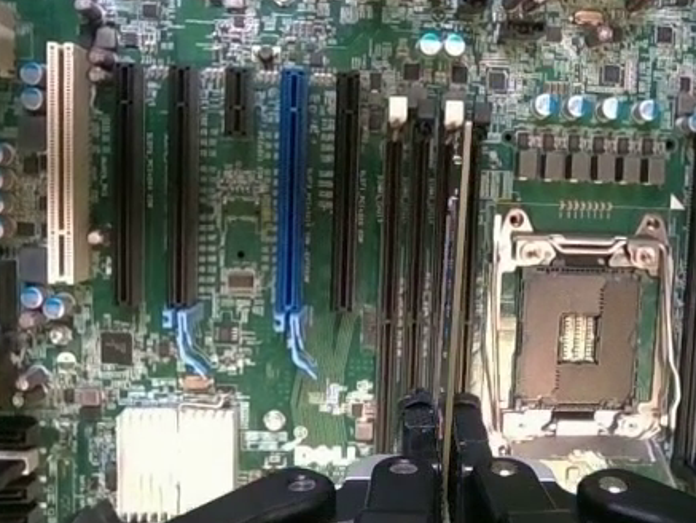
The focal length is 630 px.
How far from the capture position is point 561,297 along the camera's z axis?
247mm

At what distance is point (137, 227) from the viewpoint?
0.790 ft

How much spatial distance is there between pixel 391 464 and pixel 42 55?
0.205m

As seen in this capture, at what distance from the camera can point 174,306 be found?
0.239 meters

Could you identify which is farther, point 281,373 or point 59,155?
point 281,373

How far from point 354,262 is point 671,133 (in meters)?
0.137

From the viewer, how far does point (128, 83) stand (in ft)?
0.753

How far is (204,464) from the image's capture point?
246 millimetres

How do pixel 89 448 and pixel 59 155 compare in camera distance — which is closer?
pixel 59 155

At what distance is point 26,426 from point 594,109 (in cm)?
25.1

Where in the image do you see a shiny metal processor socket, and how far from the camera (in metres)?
[582,314], 0.248 metres

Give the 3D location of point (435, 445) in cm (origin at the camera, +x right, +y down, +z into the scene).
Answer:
(1.9, 3.9, 13.4)

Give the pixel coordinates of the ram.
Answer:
(454, 267)

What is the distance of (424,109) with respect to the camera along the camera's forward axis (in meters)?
0.222

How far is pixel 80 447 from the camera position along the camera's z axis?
25.4 cm

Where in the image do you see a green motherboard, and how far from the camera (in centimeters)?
[249, 252], 24.6 centimeters

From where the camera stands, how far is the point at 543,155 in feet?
0.780

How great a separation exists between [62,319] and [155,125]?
83 mm

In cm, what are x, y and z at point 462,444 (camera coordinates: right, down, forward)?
(2.4, 3.8, 13.1)
